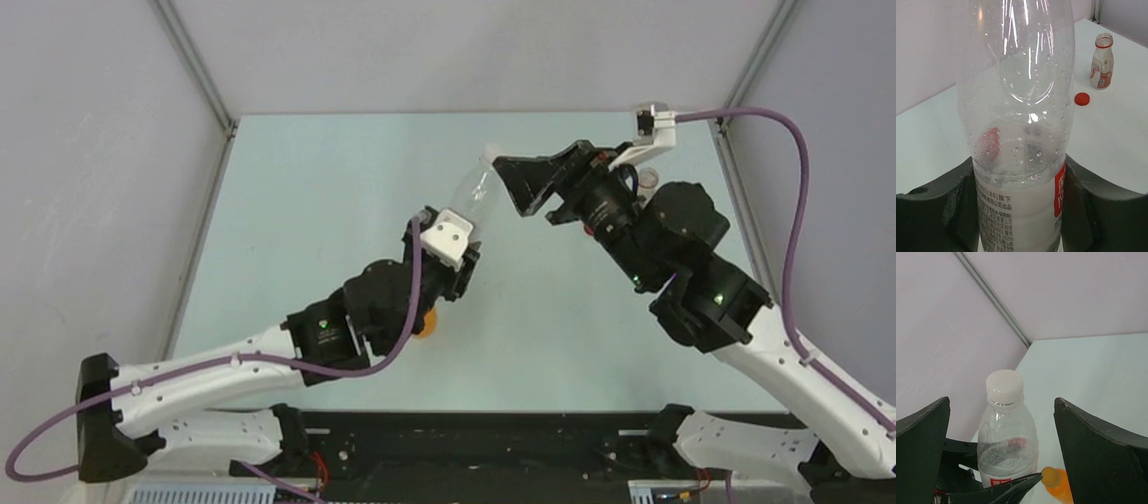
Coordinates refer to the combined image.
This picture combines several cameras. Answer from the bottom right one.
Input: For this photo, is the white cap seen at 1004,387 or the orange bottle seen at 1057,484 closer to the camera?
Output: the white cap
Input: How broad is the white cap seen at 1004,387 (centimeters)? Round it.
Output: about 3 cm
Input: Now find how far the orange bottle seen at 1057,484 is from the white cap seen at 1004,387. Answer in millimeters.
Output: about 346 mm
